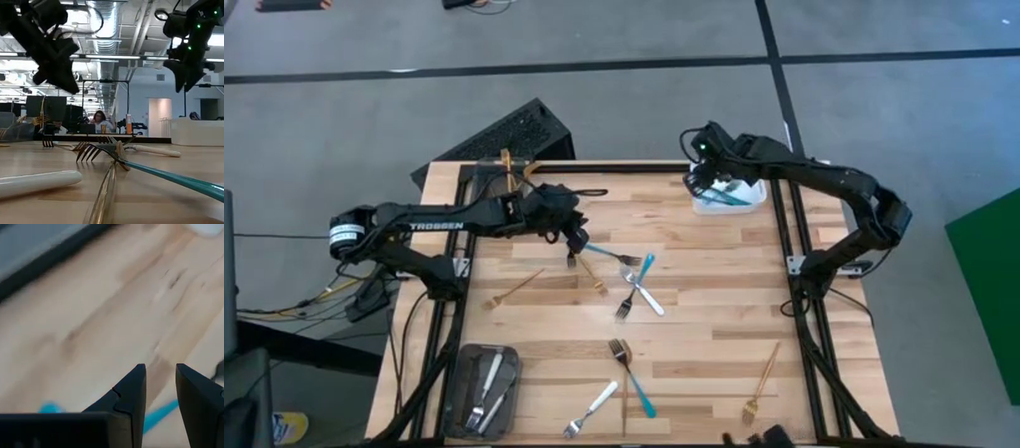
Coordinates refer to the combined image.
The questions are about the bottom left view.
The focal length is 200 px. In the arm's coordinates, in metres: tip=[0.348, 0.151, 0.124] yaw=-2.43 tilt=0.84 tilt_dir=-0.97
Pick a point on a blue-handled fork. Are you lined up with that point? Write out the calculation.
Blue-handled fork: at (159, 414)
Where the gripper would land if it went straight down: (139, 409)
Offset right in the image: about 0.022 m
Offset up in the image: about -0.005 m
Image right, in the arm's axes = (cos(yaw), sin(yaw)) = (cos(-2.43), sin(-2.43)) = (-0.757, -0.653)
Image up, in the arm's axes = (-sin(yaw), cos(yaw)) = (0.653, -0.757)
Move = offset right * image right + offset up * image up = 0.022 * (-0.757, -0.653) + (-0.005) * (0.653, -0.757) = (-0.020, -0.011) m
Target = tip + move = (0.348, 0.151) + (-0.020, -0.011) = (0.328, 0.140) m
Length of the move = sqrt((-0.020)^2 + (-0.011)^2) = 0.023 m
Lined up (within 0.02 m)? 0.023 >= 0.02, so no
